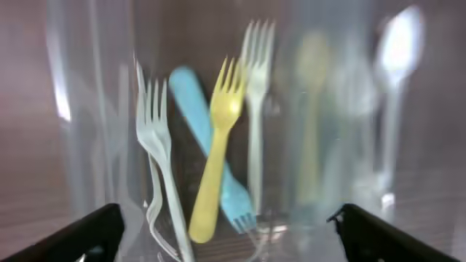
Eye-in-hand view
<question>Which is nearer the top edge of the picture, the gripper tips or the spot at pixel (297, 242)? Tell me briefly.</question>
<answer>The gripper tips are nearer the top of the picture than the spot at pixel (297, 242).</answer>
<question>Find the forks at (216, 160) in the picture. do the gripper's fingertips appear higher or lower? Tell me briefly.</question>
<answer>The gripper's fingertips are lower in the picture.</answer>
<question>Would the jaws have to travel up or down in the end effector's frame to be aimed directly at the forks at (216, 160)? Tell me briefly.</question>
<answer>The gripper should go down.</answer>
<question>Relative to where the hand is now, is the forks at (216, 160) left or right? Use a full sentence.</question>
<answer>Horizontally, the forks at (216, 160) is offset from the gripper to the left.</answer>
